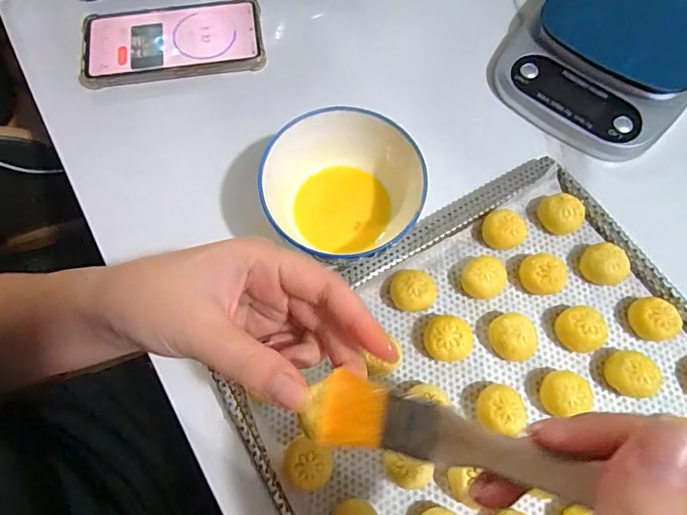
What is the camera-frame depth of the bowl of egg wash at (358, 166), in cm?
32.0
